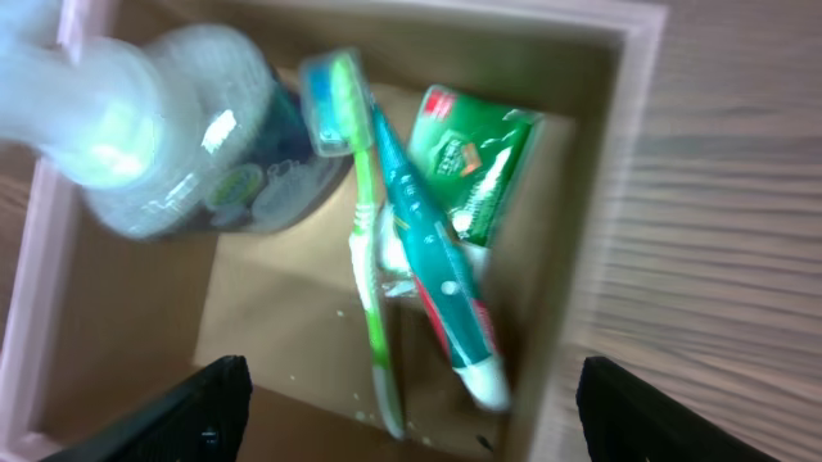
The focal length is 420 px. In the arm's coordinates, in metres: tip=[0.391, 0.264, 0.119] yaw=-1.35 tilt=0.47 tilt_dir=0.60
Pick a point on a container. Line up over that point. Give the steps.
Container: at (132, 309)
Going straight down, the gripper lands at: (443, 316)
Gap right in the image ≈ -0.145 m
Gap up in the image ≈ -0.003 m
Image right, in the arm's axes = (cos(yaw), sin(yaw)) = (cos(-1.35), sin(-1.35)) = (0.219, -0.976)
Image up, in the arm's axes = (-sin(yaw), cos(yaw)) = (0.976, 0.219)
Move = gap right · image right + gap up · image up = -0.145 · (0.219, -0.976) + (-0.003) · (0.976, 0.219) = (-0.035, 0.141) m
Goal = tip + move = (0.391, 0.264) + (-0.035, 0.141) = (0.356, 0.405) m
Distance to move = √((-0.035)² + 0.141²) = 0.145 m
Lined up to begin with (within 0.02 m)? 0.145 ≥ 0.02, so no
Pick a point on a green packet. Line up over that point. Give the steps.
Green packet: at (469, 135)
Going straight down, the gripper lands at: (443, 316)
Gap right in the image ≈ 0.010 m
Gap up in the image ≈ 0.077 m
Image right, in the arm's axes = (cos(yaw), sin(yaw)) = (cos(-1.35), sin(-1.35)) = (0.219, -0.976)
Image up, in the arm's axes = (-sin(yaw), cos(yaw)) = (0.976, 0.219)
Move = gap right · image right + gap up · image up = 0.010 · (0.219, -0.976) + 0.077 · (0.976, 0.219) = (0.077, 0.007) m
Goal = tip + move = (0.391, 0.264) + (0.077, 0.007) = (0.468, 0.271) m
Distance to move = √(0.077² + 0.007²) = 0.077 m
Lined up to begin with (within 0.02 m)? 0.077 ≥ 0.02, so no
